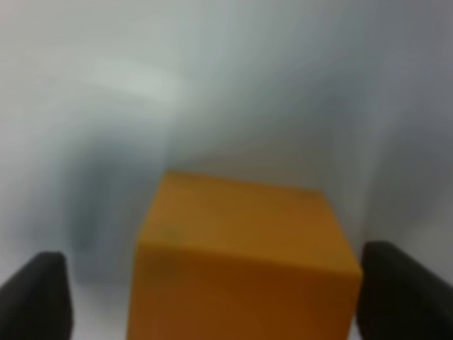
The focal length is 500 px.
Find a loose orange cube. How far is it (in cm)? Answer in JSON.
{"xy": [244, 264], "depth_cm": 9.2}
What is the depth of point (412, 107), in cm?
11.4
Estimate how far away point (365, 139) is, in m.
0.12
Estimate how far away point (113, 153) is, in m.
0.12
